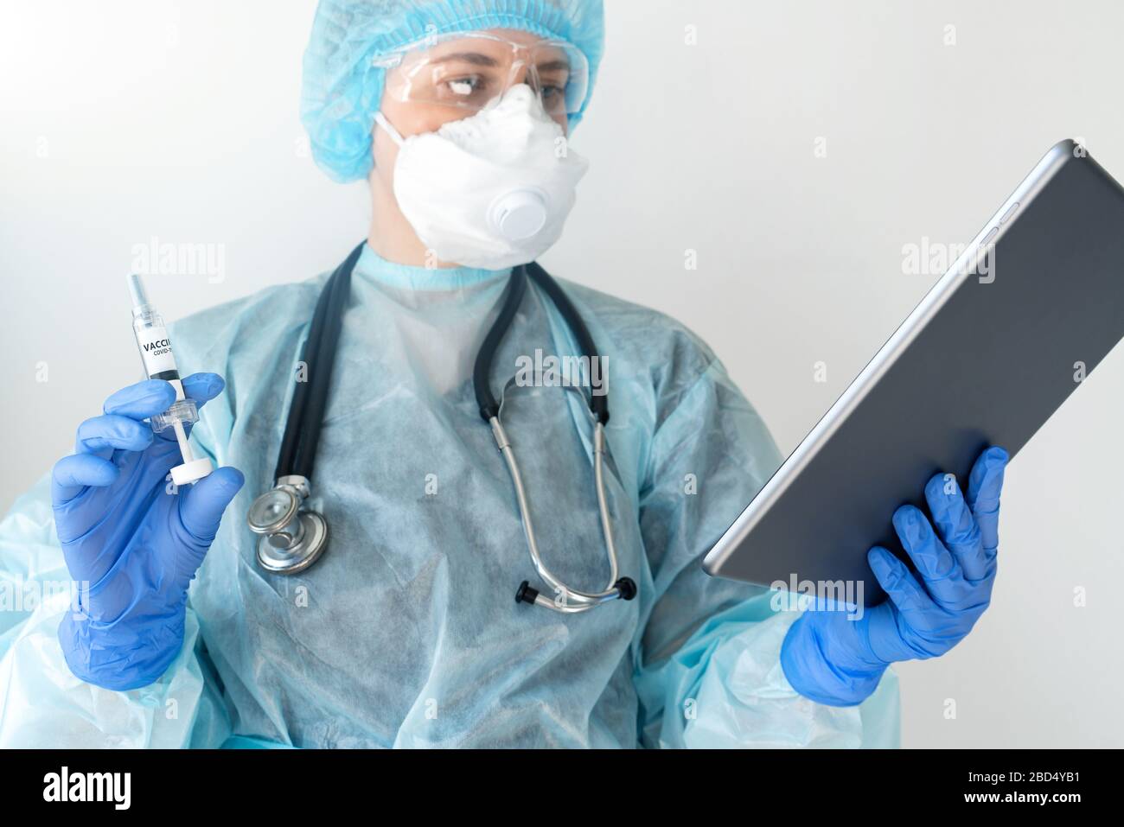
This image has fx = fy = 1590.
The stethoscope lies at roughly 1.011 m from the camera.
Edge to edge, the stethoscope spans 0.243 m.
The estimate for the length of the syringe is 0.123 m.
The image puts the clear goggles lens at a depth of 1.048 m.
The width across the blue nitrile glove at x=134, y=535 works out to 0.089 m.
